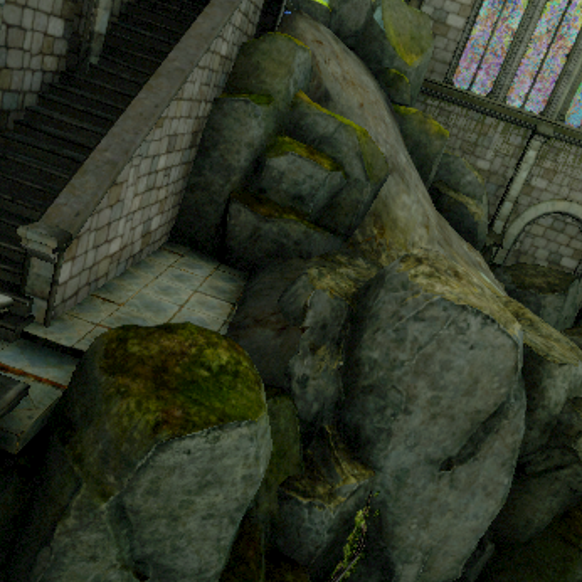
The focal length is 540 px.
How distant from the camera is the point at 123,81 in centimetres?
1018

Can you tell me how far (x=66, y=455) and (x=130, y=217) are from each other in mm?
4739

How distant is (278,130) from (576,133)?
531 inches

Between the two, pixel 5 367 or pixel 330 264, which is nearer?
pixel 5 367

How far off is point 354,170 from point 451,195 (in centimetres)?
658

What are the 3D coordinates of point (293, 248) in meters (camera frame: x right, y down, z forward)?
(0.05, -0.97, 11.87)

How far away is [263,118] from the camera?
12035mm

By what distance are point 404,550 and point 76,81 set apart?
10016mm

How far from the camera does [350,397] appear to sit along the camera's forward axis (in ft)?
27.9

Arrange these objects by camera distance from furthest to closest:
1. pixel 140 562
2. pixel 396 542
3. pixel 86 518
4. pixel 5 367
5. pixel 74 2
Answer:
pixel 74 2, pixel 396 542, pixel 5 367, pixel 140 562, pixel 86 518

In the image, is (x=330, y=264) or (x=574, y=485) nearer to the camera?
(x=574, y=485)

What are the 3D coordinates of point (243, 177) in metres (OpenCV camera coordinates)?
(-1.10, -2.62, 12.20)

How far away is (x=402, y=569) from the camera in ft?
28.7

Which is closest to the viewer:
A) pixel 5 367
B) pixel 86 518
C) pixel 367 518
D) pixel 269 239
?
pixel 86 518

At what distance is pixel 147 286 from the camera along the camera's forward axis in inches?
386

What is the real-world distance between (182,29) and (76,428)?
903 cm

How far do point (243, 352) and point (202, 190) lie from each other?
19.8 ft

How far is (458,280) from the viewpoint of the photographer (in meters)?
8.52

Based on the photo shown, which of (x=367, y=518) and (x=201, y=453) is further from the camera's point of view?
(x=367, y=518)

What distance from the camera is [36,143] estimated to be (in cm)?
891

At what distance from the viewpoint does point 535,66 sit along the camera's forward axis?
52.5 metres

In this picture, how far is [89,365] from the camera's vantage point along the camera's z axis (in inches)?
261

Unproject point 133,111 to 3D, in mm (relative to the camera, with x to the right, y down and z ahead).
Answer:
(-2550, -2921, 8618)
